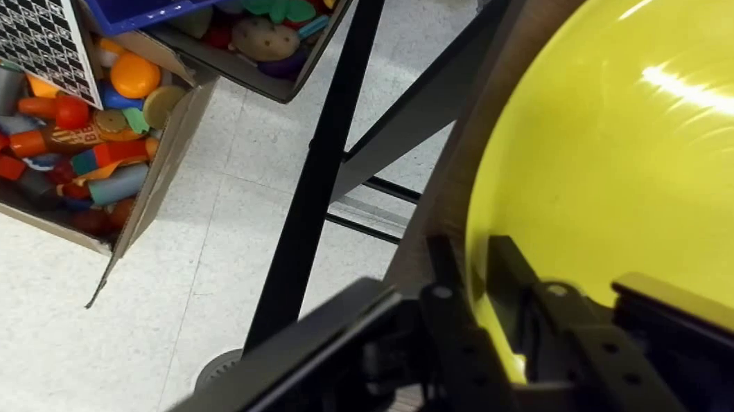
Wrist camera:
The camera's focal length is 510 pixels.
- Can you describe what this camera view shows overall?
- A black gripper is at the rim of a shiny yellow dish-like object on a brown surface. Below, on a pale tiled floor, are two open containers filled with colourful items that look like toys. Dark legs or bars run down past the edge of the surface.
- Are the camera and the plate located at (638, 142) separated by more than 10 cm? (Y/N)
- Y.
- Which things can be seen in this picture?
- There is a yellow dish-like object, a black gripper, a brown surface, dark bars, a pale tiled floor and containers of colourful toy-like items.
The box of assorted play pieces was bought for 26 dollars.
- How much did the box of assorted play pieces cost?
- It cost 26 dollars.
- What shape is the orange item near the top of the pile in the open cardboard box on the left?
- Rounded
